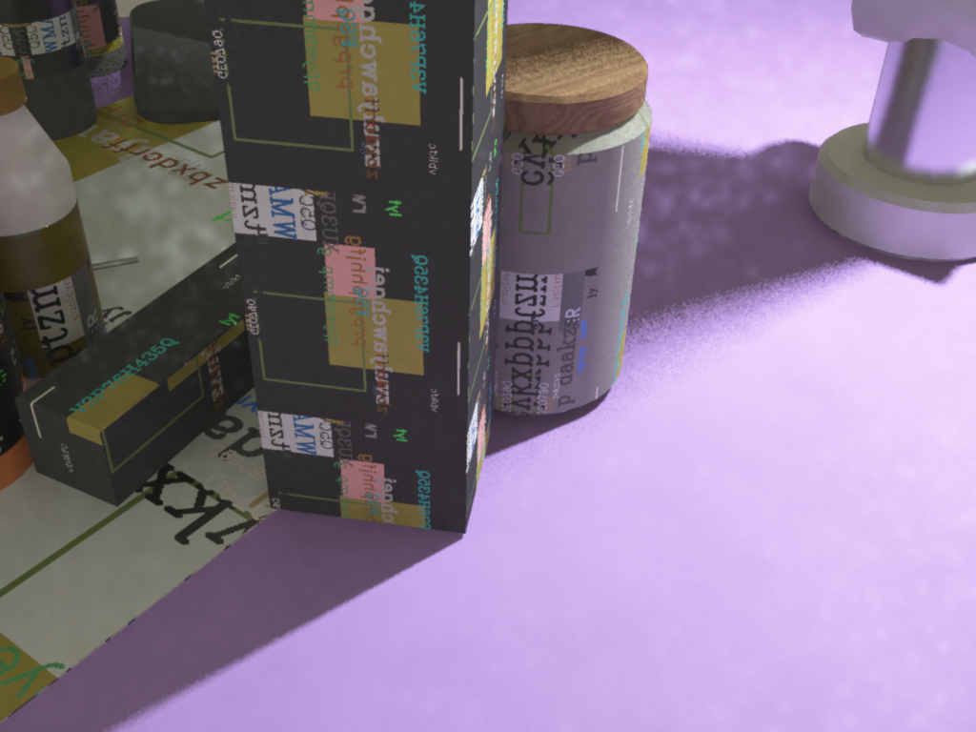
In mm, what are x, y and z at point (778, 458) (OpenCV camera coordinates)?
(120, 38, 450)

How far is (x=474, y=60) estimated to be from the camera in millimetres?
300

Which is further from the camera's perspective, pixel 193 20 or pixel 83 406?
pixel 193 20

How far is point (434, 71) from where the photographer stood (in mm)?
304

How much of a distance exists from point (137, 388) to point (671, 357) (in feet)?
0.776

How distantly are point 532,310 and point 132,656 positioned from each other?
19.1 centimetres

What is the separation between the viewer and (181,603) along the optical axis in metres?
0.381

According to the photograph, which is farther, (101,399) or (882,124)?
(882,124)

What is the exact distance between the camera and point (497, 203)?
1.277 ft

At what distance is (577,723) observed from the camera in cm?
34.5

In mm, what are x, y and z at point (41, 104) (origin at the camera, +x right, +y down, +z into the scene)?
(-269, -157, 657)

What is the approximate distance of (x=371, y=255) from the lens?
34.3cm

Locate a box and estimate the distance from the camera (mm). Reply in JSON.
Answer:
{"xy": [143, 387], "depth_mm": 414}

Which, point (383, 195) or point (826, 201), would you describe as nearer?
point (383, 195)

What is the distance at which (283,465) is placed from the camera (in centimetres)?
40.3

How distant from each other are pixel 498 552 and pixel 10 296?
0.711ft

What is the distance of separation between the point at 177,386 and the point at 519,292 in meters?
0.139

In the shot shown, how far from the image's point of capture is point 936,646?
14.71 inches
